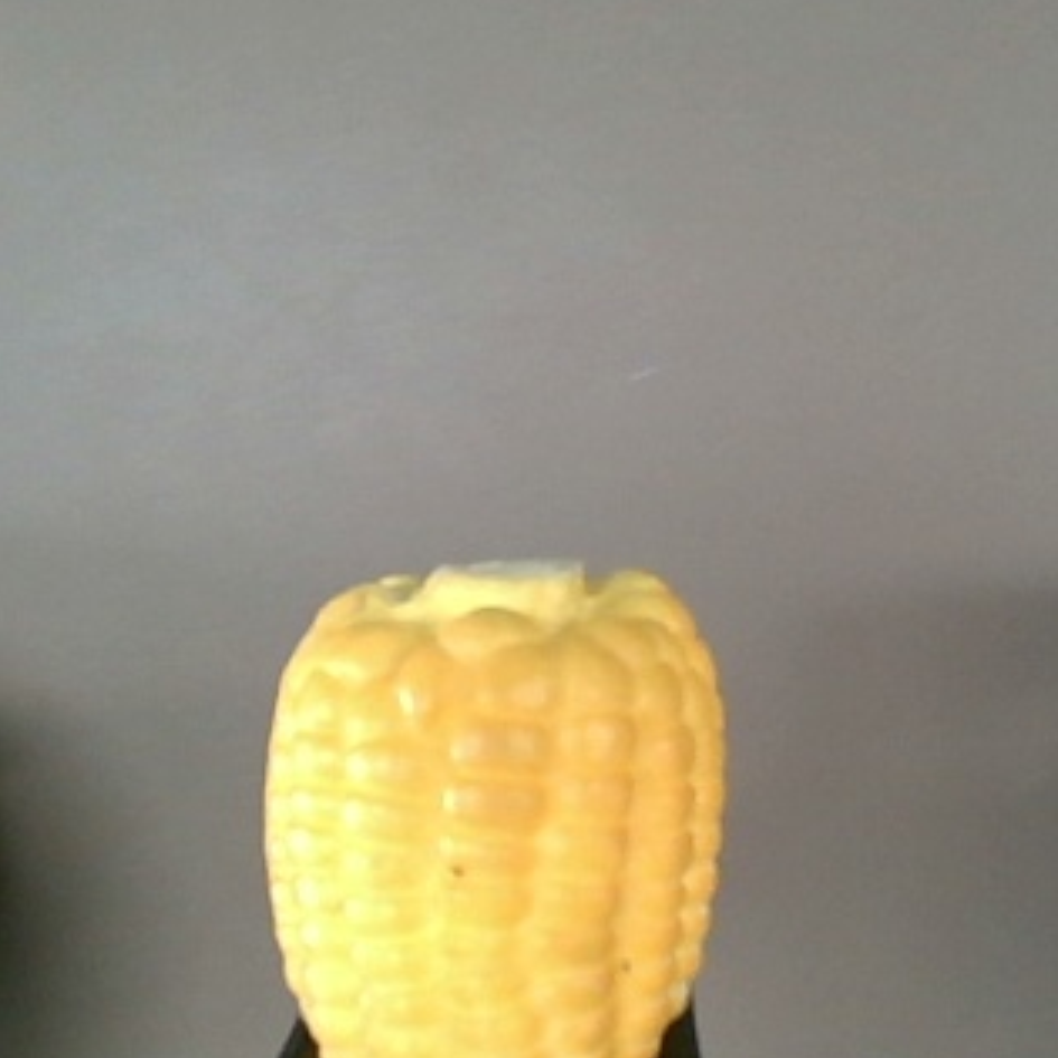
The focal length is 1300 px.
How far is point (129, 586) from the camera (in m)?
0.431
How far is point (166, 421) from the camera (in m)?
0.422
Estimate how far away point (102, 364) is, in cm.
42.2
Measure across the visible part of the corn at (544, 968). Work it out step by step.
Physical size ≈ 4.3 cm
Edges: (287, 968), (696, 968)
Apparent size = 696 - 287 = 409 px
